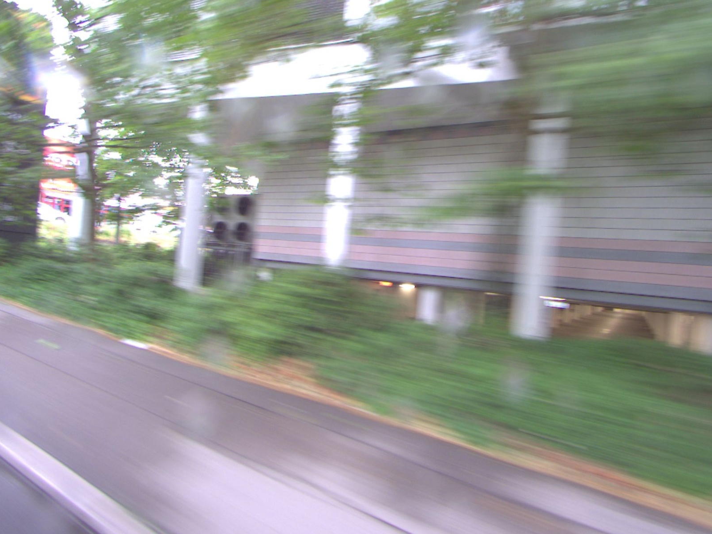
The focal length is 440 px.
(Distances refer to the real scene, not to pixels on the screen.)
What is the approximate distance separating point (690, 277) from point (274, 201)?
13.3 m

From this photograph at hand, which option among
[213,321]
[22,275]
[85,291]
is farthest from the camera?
[22,275]

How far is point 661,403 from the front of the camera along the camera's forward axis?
424 centimetres

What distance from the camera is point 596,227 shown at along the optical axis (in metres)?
10.9

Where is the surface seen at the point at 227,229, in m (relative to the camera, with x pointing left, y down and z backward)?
(5.85, -1.64, -20.33)

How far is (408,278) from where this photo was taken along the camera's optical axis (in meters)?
13.8

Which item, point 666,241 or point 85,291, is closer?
point 85,291

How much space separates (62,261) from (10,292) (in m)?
2.68

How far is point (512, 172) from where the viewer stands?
355 cm

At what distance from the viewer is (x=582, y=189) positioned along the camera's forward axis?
3934 millimetres

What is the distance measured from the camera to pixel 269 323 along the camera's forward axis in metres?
5.44

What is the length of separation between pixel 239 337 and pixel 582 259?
9.05m

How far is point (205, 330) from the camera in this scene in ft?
19.8

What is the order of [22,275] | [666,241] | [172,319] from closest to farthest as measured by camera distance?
[172,319]
[22,275]
[666,241]

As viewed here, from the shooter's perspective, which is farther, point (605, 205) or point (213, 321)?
point (605, 205)

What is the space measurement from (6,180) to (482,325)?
13.0 m

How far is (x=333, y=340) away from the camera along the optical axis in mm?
5473

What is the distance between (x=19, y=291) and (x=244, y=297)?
553 cm

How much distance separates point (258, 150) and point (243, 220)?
14.1m

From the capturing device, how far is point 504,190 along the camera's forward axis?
3.62 metres

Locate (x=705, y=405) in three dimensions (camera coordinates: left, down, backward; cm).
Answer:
(-292, 111, -355)

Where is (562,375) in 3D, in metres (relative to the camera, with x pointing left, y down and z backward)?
(-1.83, 0.93, -3.81)

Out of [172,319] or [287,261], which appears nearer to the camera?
[172,319]
